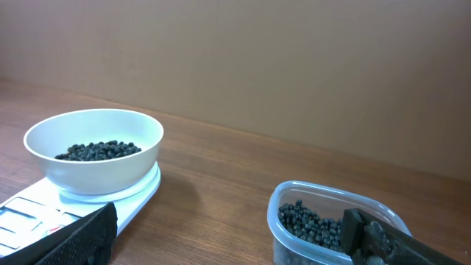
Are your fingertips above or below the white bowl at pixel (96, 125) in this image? Below
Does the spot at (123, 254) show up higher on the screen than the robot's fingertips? No
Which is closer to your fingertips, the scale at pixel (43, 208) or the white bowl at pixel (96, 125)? The scale
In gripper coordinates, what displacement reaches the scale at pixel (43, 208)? 0.237 m to the left, then 0.137 m down, then 0.154 m forward
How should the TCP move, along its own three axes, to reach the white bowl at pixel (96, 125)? 0.227 m to the left, then 0.080 m down, then 0.285 m forward
